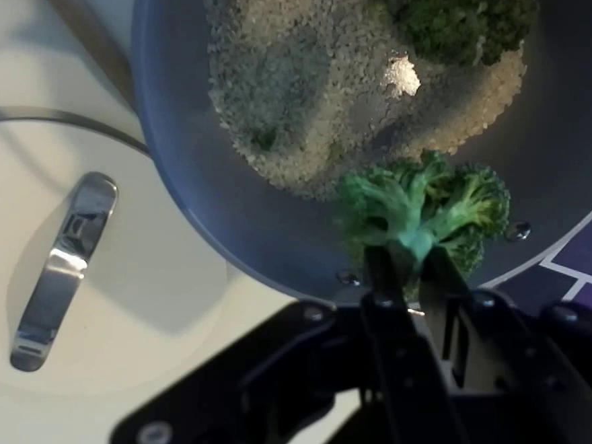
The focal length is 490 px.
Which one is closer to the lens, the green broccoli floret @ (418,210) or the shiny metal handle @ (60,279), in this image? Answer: green broccoli floret
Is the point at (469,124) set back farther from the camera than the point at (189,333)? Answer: No.
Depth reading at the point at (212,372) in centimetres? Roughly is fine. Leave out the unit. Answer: 10
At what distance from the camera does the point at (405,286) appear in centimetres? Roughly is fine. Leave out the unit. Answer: 16
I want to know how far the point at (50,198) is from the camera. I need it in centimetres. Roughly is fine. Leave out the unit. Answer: 29
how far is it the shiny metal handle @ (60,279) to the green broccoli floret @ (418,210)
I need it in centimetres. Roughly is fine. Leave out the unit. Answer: 23
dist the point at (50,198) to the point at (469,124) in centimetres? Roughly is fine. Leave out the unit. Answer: 25
